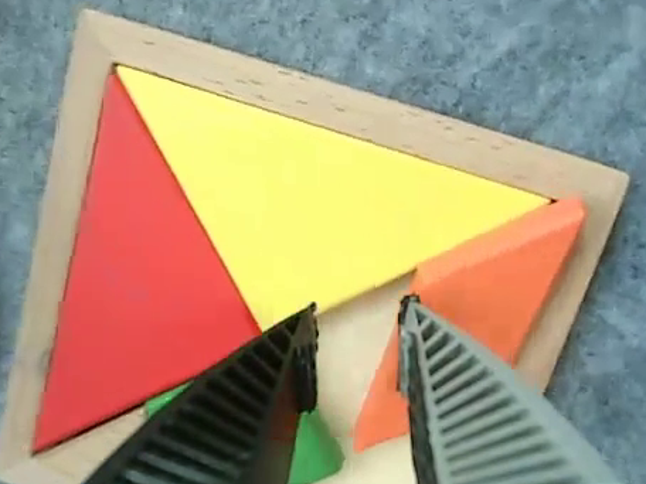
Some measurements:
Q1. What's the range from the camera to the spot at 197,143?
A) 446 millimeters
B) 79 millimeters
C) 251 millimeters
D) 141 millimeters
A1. D

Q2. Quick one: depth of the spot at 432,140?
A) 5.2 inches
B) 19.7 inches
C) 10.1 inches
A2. A

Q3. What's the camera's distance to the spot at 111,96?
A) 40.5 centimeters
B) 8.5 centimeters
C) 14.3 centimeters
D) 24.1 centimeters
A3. C

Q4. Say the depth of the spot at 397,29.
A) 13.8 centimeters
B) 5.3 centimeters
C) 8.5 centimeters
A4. A

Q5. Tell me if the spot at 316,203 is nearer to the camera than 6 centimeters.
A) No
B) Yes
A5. A

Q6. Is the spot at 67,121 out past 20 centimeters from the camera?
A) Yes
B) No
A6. B

